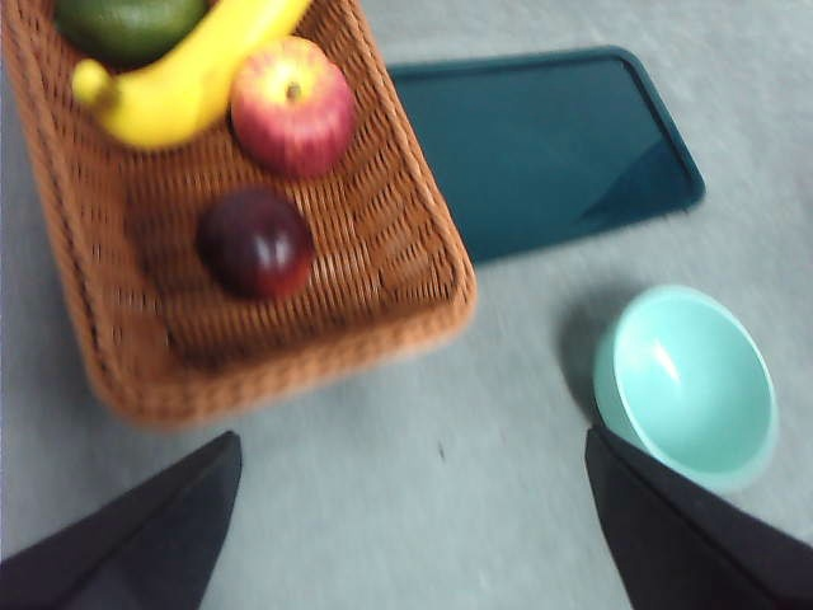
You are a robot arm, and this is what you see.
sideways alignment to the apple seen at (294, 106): 2.6 inches left
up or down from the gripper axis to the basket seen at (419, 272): down
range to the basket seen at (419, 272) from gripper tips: 8.8 inches
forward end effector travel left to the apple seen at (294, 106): 8.9 inches
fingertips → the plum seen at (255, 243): 7.5 inches
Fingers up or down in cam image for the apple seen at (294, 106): up
